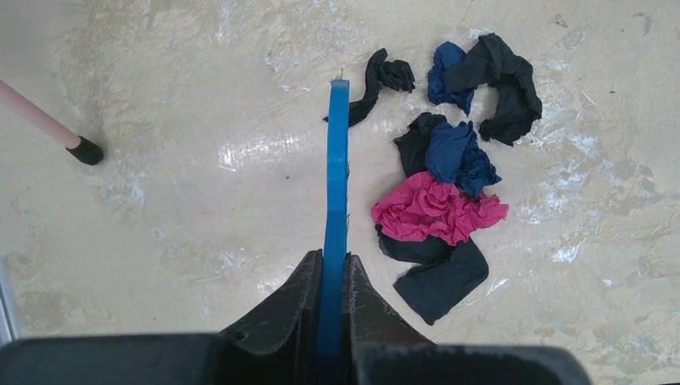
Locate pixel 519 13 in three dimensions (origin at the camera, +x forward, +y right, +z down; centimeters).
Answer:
(31.6, 15.4, -15.3)

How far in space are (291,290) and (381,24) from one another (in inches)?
11.34

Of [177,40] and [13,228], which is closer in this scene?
[177,40]

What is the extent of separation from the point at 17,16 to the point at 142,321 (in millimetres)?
307

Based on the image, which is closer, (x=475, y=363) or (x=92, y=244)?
(x=475, y=363)

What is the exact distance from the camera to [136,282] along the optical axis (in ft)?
1.230

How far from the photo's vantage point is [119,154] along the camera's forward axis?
361 mm

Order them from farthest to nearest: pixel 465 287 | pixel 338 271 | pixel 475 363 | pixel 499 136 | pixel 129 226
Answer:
pixel 129 226 → pixel 465 287 → pixel 499 136 → pixel 338 271 → pixel 475 363

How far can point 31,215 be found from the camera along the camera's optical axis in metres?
0.376

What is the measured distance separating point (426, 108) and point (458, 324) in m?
0.205

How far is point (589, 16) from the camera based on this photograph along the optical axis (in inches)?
12.24

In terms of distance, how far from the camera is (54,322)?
0.387m

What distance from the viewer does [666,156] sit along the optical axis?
0.318 metres

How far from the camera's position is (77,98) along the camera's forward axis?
0.358 meters

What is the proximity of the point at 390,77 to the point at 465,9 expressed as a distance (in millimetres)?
93

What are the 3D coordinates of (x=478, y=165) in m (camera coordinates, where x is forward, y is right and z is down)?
(0.314, 0.118, -0.023)

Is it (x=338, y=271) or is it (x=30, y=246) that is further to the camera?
(x=30, y=246)

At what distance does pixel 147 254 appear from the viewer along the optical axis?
1.216 feet

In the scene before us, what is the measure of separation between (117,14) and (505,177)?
381 mm

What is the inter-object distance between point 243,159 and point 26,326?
0.948 feet

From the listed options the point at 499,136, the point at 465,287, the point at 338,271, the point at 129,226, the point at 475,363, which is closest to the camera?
the point at 475,363

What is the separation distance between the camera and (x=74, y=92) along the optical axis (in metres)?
0.358

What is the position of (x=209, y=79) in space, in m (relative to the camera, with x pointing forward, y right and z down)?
(0.346, -0.119, -0.102)
